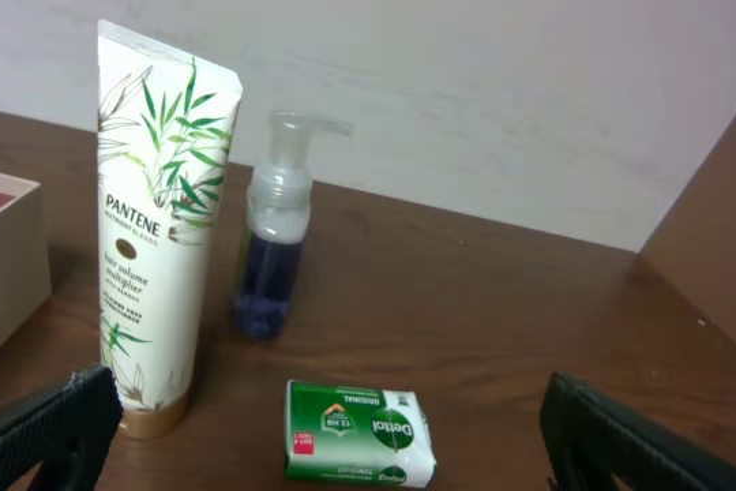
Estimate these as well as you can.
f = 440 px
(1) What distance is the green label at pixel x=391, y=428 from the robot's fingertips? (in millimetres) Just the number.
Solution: 191
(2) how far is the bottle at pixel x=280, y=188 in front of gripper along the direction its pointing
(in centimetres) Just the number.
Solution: 20.8
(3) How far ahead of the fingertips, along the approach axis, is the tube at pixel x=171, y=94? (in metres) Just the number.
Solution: 0.101
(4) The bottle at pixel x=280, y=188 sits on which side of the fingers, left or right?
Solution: left
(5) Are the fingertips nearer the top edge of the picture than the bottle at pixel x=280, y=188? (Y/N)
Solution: N.
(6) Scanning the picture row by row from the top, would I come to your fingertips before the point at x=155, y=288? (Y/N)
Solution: N.
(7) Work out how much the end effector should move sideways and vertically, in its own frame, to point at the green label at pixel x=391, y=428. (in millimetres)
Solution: right: 41, down: 140
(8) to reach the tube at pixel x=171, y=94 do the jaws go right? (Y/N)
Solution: N.
